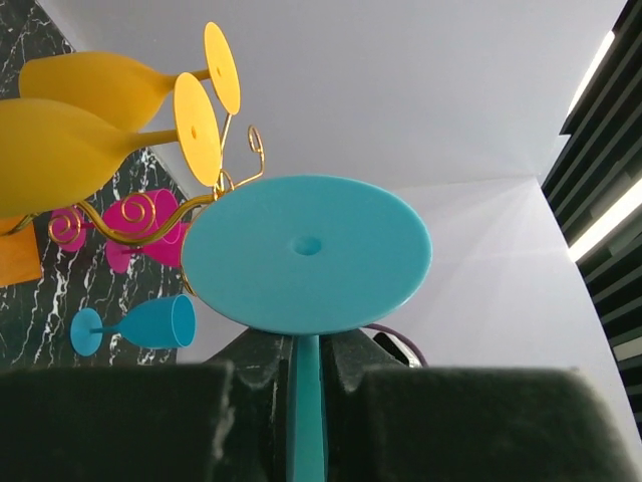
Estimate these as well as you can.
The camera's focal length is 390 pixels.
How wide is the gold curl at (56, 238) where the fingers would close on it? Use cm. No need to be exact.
The gold curl at (56, 238): about 5 cm.
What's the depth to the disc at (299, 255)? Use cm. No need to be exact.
That's 11 cm.
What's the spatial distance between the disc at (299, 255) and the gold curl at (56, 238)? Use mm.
roughly 587 mm
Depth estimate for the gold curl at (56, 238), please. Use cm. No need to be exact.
The camera is 57 cm from the gold curl at (56, 238).
